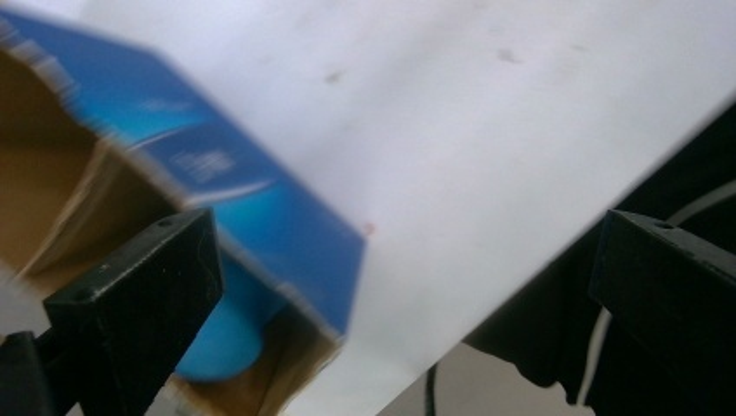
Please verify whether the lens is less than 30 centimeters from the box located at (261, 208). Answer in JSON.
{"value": true}

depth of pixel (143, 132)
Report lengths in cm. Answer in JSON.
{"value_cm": 20.9}

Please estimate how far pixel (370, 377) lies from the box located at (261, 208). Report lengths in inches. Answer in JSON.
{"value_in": 9.6}

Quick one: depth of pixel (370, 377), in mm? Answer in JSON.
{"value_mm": 393}

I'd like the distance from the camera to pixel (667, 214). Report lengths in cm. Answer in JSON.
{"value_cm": 42.0}

